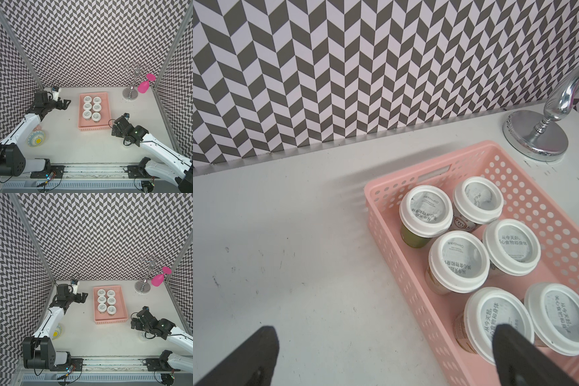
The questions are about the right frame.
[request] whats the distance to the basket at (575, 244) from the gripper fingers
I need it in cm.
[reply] 36 centimeters
